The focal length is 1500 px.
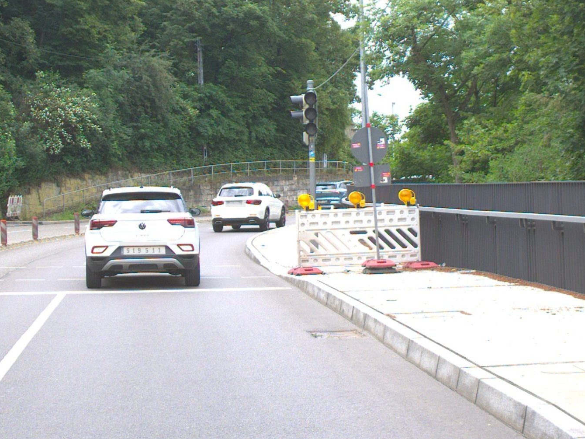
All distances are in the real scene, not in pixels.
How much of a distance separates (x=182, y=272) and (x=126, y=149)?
50373 millimetres

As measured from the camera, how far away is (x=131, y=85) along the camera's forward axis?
7290 cm

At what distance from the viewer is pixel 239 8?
79.4 m

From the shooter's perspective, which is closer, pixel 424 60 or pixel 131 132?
pixel 424 60

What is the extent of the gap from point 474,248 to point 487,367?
486 inches

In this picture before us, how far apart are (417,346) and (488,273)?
9144mm

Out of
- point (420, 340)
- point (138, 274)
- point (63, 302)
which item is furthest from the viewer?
point (138, 274)

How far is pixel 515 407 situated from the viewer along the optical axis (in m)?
9.72

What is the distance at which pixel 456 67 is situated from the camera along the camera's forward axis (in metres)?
43.0

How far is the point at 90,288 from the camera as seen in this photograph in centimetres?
2300

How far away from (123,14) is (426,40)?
3598 centimetres

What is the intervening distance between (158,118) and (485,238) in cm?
5304

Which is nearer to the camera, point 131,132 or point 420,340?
point 420,340

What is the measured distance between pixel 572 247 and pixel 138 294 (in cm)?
698

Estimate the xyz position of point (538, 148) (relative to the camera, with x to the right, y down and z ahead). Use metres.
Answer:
(5.02, -1.44, 30.69)

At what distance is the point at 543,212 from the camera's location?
63.5 feet

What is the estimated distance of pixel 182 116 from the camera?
252 feet

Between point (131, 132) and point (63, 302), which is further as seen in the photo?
point (131, 132)

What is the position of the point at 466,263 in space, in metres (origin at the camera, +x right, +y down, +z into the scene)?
(2.81, 0.71, 24.20)

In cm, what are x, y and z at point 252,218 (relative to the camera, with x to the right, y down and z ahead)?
(-132, -3, 4905)

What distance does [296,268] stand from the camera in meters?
27.5

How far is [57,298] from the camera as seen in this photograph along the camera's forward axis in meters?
21.2

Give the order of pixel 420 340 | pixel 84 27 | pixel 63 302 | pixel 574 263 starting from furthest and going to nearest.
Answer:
1. pixel 84 27
2. pixel 63 302
3. pixel 574 263
4. pixel 420 340
